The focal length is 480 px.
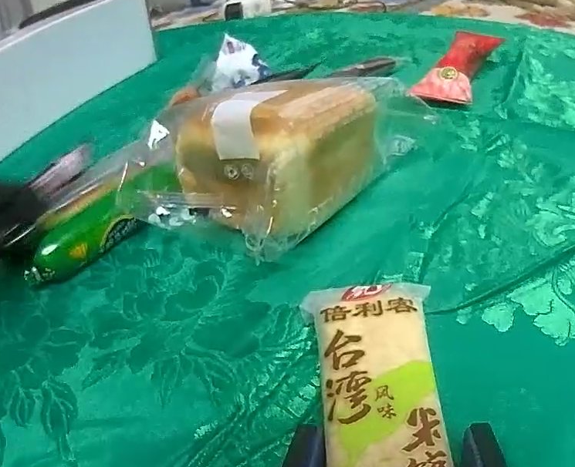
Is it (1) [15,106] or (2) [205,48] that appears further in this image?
(2) [205,48]

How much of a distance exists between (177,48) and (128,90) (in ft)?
0.530

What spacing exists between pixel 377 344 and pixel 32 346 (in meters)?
0.146

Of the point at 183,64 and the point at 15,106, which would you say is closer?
the point at 15,106

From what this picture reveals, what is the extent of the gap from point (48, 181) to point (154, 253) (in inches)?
3.15

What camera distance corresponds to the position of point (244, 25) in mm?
642

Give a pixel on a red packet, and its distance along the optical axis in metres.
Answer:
(454,65), 0.303 metres

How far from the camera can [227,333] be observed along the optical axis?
16.4 cm

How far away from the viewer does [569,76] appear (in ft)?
1.114

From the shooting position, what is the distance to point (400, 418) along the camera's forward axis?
0.105 metres

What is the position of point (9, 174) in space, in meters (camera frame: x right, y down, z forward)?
(-0.244, -0.061, 0.365)

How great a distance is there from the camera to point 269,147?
0.591 feet

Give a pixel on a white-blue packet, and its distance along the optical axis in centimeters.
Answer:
(238, 65), 34.8 centimeters

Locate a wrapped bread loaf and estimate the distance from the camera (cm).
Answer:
(279,146), 18.0 cm

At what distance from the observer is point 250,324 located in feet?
0.543

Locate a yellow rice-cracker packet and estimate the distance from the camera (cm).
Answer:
(377, 392), 11.2 cm

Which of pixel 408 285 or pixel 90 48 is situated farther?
pixel 90 48

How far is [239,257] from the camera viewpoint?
19.7cm

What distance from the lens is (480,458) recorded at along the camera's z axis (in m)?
0.087

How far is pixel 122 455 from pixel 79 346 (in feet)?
0.188

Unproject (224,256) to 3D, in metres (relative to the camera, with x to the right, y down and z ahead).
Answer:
(-0.027, 0.009, 0.200)
